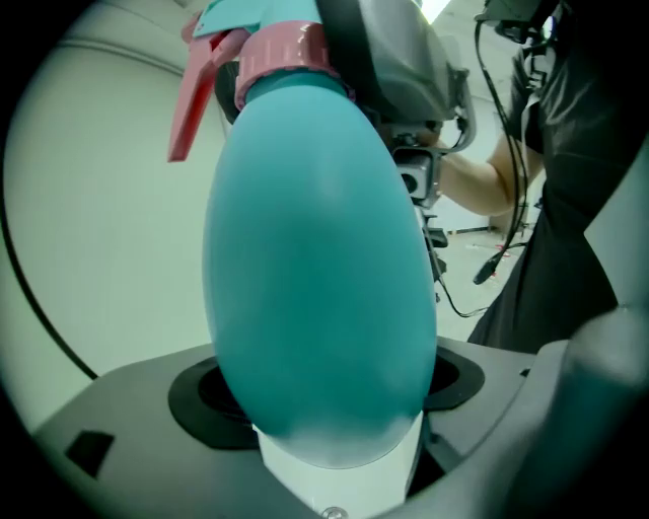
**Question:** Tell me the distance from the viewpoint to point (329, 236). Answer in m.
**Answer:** 0.065 m

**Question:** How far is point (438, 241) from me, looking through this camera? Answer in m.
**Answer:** 1.397 m

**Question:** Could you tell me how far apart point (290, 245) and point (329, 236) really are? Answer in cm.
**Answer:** 1.7 cm

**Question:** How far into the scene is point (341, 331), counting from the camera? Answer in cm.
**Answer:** 6.4 cm

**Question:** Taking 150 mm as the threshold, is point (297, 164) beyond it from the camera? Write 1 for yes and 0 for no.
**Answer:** 0

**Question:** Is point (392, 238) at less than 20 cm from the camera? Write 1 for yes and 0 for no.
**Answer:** 1

